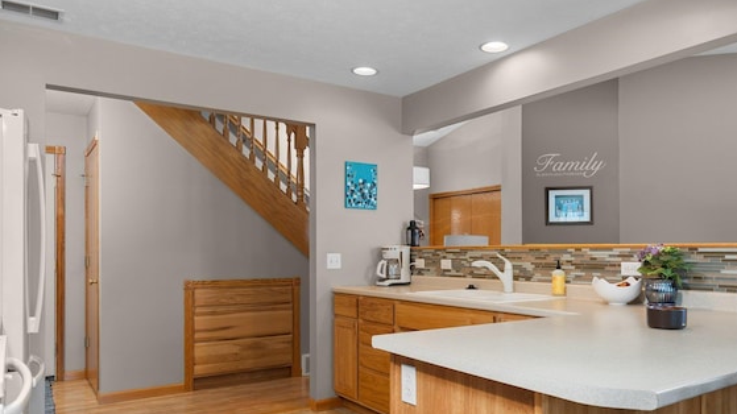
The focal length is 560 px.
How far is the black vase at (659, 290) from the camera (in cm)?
224.8
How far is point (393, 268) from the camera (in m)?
4.305
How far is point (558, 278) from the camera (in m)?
3.254
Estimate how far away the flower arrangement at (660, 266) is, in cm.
266.6
